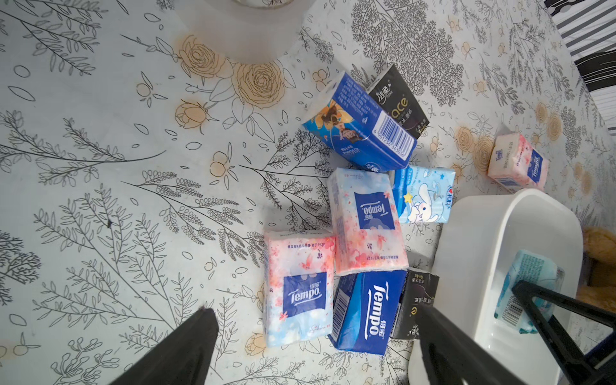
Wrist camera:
(1) For this frame, decide whether the end effector is aligned with the barcode packet at x=345, y=118 to within 2 inches. (yes/no)
Solution: no
(2) is it lined up with the corner pink packet at x=298, y=310 within 1 inch or not
(yes/no)
Solution: no
(3) Fingertips to the rabbit packet at x=422, y=186, what's the distance in inches? Tell me briefly.
Solution: 6.1 inches in a straight line.
(4) Say whether the small black packet at x=390, y=92 is left of the gripper. (yes/no)
Solution: no
(5) Would a 3.7 inches advance of the TCP along its approach vector fall short of the corner pink packet at x=298, y=310? (yes/no)
Solution: no
